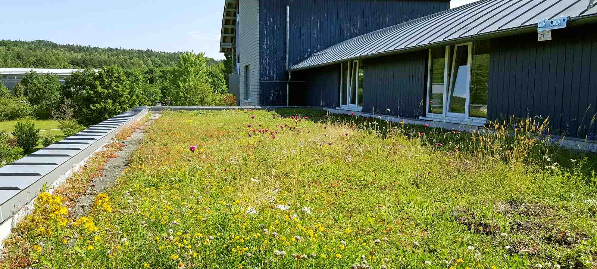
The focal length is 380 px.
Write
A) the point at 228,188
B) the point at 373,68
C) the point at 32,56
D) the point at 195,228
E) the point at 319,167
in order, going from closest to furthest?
the point at 195,228 < the point at 228,188 < the point at 319,167 < the point at 373,68 < the point at 32,56

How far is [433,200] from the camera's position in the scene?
3.65 meters

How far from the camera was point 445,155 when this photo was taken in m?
5.24

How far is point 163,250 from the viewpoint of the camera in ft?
7.96

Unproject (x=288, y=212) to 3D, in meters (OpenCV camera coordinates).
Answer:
(-0.09, 0.65, 3.19)

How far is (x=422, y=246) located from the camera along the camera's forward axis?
274 centimetres

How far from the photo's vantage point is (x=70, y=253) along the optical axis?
2.45 meters

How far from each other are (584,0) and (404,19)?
44.6 feet

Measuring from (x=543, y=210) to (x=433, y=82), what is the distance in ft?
21.0

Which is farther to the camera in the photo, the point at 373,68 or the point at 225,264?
the point at 373,68

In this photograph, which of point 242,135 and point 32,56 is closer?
point 242,135

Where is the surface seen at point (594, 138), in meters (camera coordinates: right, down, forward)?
(4.31, 0.05, 5.57)

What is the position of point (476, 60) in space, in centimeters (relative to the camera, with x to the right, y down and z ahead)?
(369, -153, 791)

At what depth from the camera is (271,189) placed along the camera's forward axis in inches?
155

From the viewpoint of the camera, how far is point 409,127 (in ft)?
27.5

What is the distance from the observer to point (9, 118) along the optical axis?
111 feet

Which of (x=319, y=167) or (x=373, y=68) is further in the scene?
(x=373, y=68)

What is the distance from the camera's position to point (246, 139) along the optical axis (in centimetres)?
702

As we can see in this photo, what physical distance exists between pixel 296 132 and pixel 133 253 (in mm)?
5362

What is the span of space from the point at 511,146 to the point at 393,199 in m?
2.21

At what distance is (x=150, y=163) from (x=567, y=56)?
642cm

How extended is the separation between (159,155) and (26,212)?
2.51 m

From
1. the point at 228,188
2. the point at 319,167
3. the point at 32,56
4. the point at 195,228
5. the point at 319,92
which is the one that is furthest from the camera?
the point at 32,56
